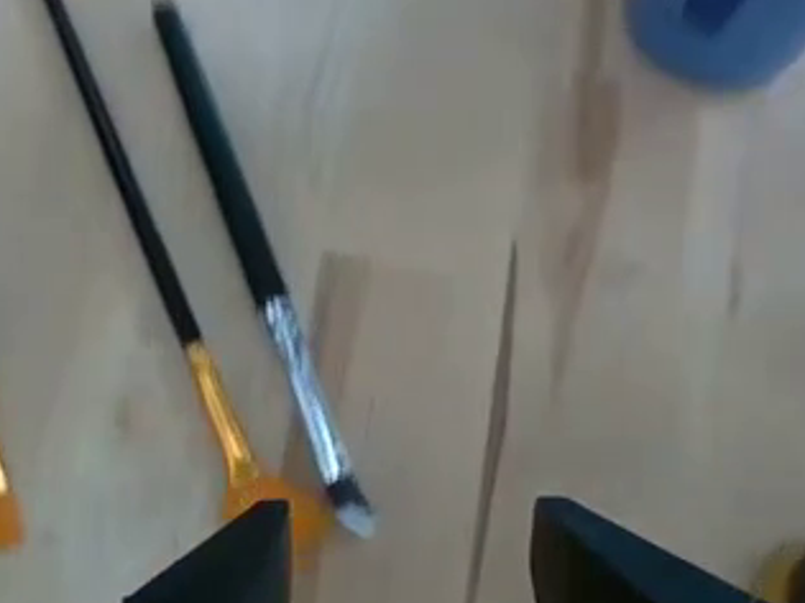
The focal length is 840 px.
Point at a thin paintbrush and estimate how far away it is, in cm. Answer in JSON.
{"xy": [244, 226], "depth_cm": 19.0}
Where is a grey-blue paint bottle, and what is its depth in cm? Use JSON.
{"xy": [732, 6], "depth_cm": 18.7}
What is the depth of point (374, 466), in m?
0.182
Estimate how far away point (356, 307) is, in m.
0.191
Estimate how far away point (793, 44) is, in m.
0.196
